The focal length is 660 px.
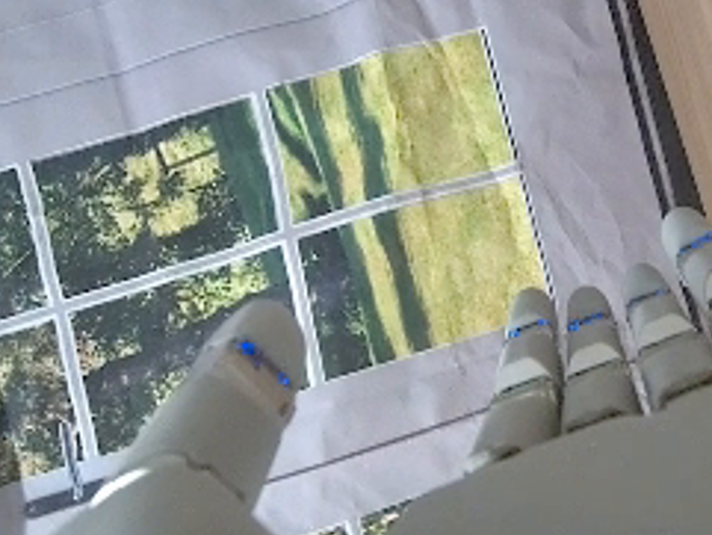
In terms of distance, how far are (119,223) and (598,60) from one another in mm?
413

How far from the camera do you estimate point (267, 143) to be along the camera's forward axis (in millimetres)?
593

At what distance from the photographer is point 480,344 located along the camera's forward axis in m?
0.53

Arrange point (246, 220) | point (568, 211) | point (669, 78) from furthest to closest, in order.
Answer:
point (246, 220) → point (568, 211) → point (669, 78)

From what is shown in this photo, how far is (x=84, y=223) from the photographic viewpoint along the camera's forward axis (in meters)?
0.64

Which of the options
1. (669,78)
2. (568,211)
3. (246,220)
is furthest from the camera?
(246,220)

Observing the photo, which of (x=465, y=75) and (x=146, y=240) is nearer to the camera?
(x=465, y=75)

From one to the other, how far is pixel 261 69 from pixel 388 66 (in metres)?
0.10

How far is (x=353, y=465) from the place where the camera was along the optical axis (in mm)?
538

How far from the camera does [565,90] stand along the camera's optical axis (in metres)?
0.53

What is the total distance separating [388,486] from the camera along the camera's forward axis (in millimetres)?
533

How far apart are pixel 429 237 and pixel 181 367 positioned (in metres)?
0.22

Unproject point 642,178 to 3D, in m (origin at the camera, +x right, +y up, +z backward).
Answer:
(0.236, 0.069, -0.514)

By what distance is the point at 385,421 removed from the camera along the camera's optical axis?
53.6 centimetres

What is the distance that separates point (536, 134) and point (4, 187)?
1.423 ft

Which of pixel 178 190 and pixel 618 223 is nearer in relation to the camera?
pixel 618 223

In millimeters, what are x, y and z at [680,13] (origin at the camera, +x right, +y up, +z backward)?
(212, 157, -399)

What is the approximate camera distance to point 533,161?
535mm

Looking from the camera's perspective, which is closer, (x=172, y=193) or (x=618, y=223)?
(x=618, y=223)

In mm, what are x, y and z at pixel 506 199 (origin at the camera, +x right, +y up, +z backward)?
(124, 52, -537)

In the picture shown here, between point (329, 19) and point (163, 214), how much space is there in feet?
0.65

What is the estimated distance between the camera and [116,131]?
63.4 centimetres

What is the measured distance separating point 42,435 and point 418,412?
0.30m
